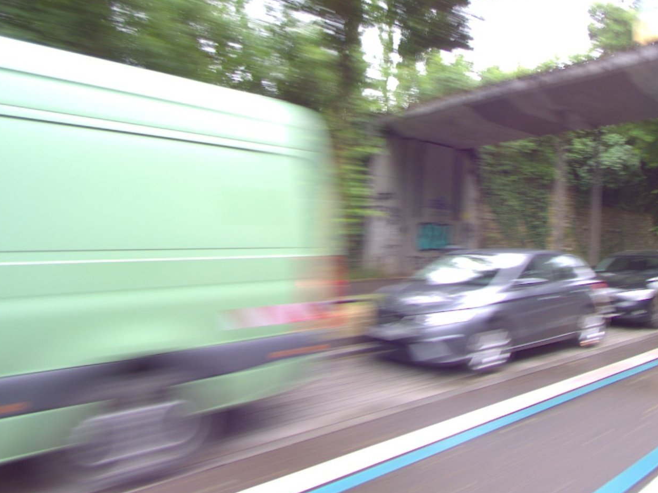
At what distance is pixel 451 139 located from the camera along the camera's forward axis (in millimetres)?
17084

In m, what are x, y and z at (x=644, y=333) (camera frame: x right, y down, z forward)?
(5.47, 1.45, 8.71)

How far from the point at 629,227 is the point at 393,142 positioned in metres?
19.6

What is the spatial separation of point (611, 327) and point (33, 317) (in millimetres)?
9175

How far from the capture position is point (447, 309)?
19.2 feet

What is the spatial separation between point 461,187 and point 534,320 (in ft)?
40.0

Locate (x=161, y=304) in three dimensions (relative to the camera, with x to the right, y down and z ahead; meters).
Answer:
(-1.04, 0.35, 3.38)

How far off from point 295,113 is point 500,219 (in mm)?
17933

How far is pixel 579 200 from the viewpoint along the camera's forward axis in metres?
25.2

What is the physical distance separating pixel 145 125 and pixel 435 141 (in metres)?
14.8

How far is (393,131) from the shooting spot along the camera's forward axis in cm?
1635

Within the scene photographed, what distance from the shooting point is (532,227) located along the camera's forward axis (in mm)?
22090

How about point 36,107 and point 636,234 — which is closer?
point 36,107

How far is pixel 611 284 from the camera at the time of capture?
937 cm

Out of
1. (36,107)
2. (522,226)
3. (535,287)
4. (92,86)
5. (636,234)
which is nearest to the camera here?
(36,107)

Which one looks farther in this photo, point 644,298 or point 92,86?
point 644,298

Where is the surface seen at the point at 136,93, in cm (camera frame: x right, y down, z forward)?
(-122, -94, 343)

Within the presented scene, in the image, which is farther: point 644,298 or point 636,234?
point 636,234

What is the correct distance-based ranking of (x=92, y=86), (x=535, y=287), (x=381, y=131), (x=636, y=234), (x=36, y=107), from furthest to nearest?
1. (x=636, y=234)
2. (x=381, y=131)
3. (x=535, y=287)
4. (x=92, y=86)
5. (x=36, y=107)

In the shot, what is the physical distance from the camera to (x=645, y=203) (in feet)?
107

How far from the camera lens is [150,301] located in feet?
11.0

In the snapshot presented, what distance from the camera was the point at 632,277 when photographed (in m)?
9.59

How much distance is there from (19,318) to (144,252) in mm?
756
